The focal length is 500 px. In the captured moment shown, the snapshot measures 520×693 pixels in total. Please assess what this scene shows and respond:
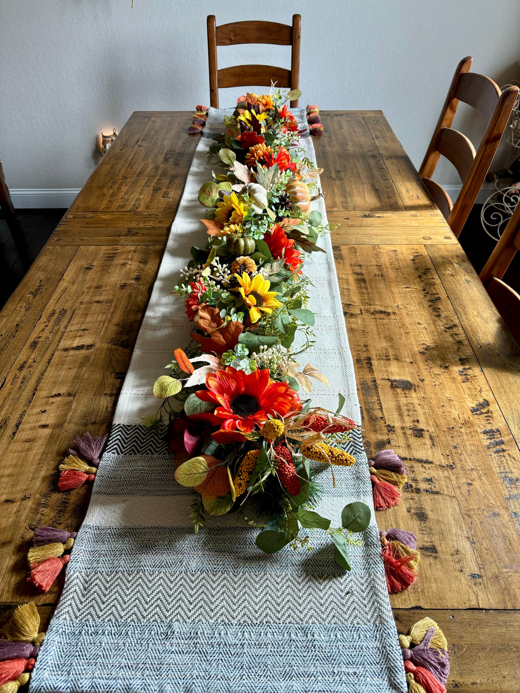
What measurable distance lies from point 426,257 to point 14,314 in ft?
3.02

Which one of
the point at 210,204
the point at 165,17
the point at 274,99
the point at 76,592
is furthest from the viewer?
the point at 165,17

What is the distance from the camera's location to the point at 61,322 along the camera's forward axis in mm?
1003

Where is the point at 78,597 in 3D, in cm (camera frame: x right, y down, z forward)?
(-22, 30, 59)

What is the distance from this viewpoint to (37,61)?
244cm

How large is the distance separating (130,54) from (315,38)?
900 millimetres

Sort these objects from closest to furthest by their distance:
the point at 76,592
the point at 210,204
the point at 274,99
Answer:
the point at 76,592 → the point at 210,204 → the point at 274,99

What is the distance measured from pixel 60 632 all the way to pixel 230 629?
0.63ft

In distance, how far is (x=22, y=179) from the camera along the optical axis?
2818mm

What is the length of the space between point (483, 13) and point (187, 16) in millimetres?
1377

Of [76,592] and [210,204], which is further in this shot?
[210,204]

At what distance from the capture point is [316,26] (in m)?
2.36

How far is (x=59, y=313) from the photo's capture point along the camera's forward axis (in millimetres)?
1025

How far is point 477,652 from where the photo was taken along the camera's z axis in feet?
1.82

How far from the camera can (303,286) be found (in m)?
1.06

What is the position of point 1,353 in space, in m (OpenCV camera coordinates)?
(-0.48, 0.01, 0.93)

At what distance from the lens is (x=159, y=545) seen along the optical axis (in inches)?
25.2

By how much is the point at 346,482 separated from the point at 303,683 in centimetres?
26

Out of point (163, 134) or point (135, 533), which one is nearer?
point (135, 533)

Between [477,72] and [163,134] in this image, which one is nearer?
[163,134]

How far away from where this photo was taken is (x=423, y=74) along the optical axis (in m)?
2.49

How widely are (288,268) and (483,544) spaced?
0.57 m

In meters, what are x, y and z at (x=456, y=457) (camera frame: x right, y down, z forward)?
(0.29, 0.17, 0.75)
